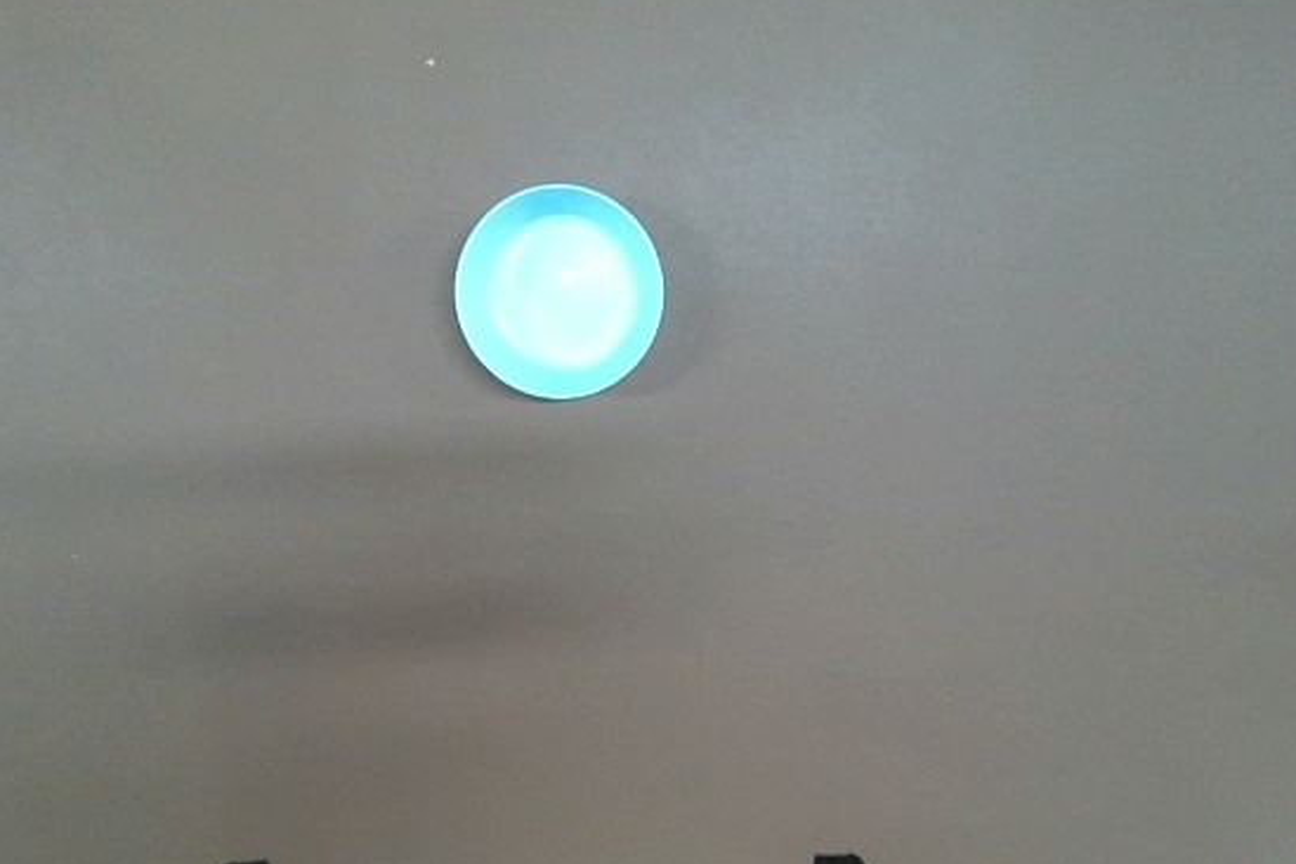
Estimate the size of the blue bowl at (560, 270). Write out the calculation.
Real size ≈ 12.4 cm
Edges: (559, 185), (559, 397)
Size in pixels = 397 - 185 = 212 px
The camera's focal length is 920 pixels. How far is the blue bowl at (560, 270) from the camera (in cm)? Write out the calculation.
Depth = focal length · real size / size in pixels = 920 · 12.4 / 212 = 53.8 cm
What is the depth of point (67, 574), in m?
0.611
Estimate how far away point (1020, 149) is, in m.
0.542
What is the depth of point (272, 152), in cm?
54.8
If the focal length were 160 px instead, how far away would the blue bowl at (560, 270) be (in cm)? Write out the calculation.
Depth = focal length · real size / size in pixels = 160 · 12.4 / 212 = 9.4 cm
